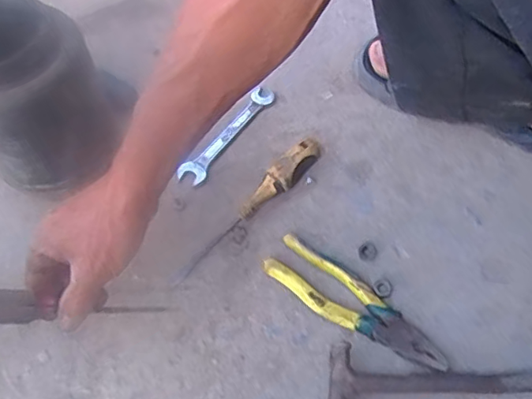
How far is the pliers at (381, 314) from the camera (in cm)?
55.0
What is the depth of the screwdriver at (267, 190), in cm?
59.1
